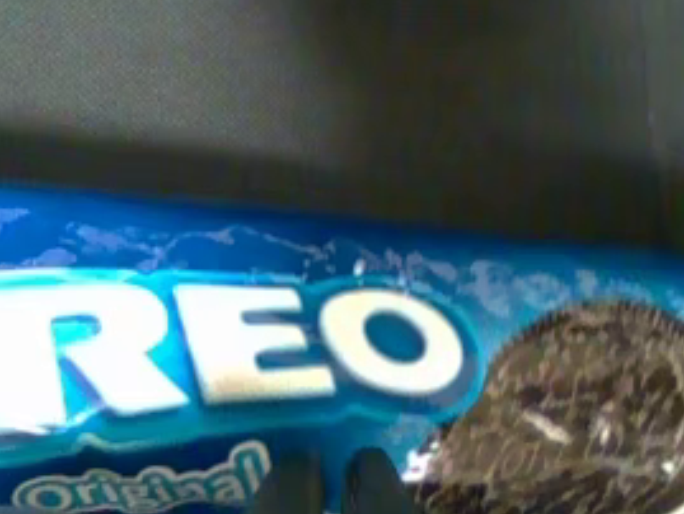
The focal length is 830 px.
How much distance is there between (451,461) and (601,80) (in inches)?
3.58

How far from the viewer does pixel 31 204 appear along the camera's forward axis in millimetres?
94

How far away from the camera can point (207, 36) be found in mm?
143

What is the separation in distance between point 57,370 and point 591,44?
0.118 metres

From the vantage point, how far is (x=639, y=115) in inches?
6.22

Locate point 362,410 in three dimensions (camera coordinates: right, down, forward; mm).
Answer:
(2, 17, 94)

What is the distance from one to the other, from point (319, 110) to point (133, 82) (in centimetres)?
3.2

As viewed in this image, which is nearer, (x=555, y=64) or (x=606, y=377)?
(x=606, y=377)

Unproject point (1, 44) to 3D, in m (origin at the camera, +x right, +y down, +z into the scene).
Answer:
(-0.057, -0.036, 0.135)

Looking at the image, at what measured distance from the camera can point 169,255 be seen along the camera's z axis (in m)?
0.094

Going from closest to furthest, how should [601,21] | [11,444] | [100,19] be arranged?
1. [11,444]
2. [100,19]
3. [601,21]

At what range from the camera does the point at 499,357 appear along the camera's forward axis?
99mm

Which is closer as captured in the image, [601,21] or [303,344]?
[303,344]

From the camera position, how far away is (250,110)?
142 millimetres

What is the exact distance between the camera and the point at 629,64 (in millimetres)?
160

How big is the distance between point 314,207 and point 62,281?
5.8 cm

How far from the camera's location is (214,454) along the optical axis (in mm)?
92

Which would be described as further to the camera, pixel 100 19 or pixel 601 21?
pixel 601 21

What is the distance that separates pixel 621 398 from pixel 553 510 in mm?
16

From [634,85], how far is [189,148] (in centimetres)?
8.6

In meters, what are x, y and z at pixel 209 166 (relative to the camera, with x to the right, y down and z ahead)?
(-0.022, -0.015, 0.139)

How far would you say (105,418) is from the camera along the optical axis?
0.089m

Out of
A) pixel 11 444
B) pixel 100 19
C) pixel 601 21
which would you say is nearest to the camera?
pixel 11 444
